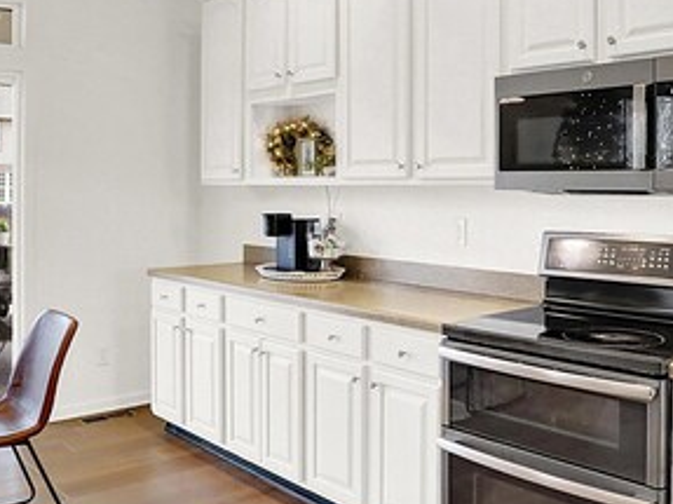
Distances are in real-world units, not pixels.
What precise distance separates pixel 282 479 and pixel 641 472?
6.02 feet

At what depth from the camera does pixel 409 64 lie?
3238mm

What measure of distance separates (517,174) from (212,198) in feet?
8.79

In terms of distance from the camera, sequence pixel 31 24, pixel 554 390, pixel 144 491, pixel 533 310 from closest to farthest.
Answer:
pixel 554 390, pixel 533 310, pixel 144 491, pixel 31 24

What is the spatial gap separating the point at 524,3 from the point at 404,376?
4.61 ft

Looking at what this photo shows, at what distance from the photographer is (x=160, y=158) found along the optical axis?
4914 millimetres

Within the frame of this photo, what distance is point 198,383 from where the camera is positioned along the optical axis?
13.0ft

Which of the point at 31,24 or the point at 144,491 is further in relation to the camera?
the point at 31,24

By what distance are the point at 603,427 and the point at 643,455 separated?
13cm

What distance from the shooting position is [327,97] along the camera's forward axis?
3.88 m

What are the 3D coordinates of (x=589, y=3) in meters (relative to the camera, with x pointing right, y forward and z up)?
(0.84, 2.56, 0.82)

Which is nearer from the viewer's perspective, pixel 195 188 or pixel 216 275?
pixel 216 275

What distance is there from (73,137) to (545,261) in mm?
2892

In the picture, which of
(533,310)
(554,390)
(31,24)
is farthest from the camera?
(31,24)

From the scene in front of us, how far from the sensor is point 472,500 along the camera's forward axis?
261cm

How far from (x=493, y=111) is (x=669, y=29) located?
0.72 metres

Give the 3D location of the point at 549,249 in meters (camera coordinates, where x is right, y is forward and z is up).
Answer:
(0.81, 2.98, 0.01)

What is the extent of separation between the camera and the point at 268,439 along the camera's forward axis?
3.53 m

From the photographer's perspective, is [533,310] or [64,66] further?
[64,66]

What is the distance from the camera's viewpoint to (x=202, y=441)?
4142 mm

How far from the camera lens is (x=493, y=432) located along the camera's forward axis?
8.28 feet

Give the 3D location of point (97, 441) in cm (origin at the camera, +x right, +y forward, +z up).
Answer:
(-127, 427, -100)

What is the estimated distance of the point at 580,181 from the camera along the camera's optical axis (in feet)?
8.49
